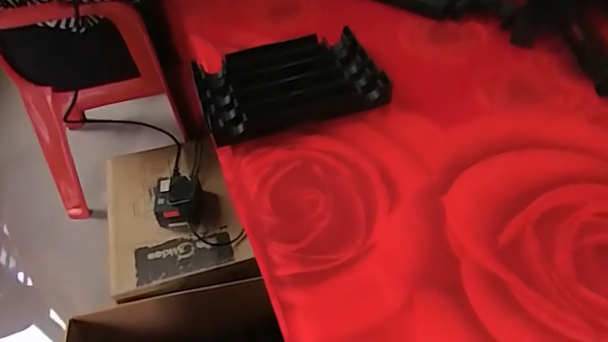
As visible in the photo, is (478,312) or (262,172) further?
(262,172)

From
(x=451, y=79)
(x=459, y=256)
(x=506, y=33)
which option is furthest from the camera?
(x=506, y=33)

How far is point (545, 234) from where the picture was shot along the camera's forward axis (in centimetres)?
39.6

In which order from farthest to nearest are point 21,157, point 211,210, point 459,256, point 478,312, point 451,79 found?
point 21,157 → point 211,210 → point 451,79 → point 459,256 → point 478,312

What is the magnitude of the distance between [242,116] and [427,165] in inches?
7.83

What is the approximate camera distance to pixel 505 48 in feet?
1.928

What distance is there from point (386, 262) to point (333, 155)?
0.129m

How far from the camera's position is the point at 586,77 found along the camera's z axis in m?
0.529

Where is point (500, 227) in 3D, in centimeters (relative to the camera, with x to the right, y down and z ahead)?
(17.4, 5.0, 40.9)

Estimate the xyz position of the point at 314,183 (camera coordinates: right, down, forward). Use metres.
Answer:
(0.010, 0.012, 0.448)

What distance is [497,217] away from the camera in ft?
1.369

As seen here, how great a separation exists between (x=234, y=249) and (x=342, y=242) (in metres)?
0.409

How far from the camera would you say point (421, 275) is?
1.256 ft

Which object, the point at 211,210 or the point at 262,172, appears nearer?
the point at 262,172

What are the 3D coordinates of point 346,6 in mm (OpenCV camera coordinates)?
(67, -257, 721)

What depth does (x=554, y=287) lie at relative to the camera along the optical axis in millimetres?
362

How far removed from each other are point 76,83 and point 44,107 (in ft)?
0.306

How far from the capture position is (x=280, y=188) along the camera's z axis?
45.0 centimetres

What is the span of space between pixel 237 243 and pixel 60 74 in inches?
17.57

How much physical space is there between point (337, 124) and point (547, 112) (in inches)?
9.14

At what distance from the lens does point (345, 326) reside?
356 millimetres

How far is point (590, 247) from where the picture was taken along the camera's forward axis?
387 millimetres

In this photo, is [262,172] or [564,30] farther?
[564,30]
